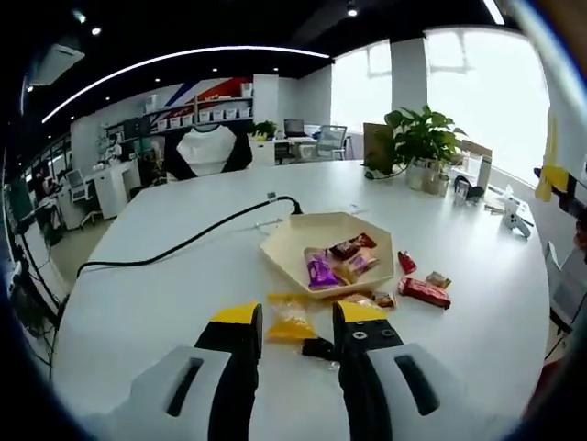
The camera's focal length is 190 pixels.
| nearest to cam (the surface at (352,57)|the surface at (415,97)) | surface at (415,97) |
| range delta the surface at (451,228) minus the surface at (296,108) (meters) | -4.32 |
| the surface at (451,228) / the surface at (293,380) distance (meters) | 0.50 |
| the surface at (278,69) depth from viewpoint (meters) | 3.89 |
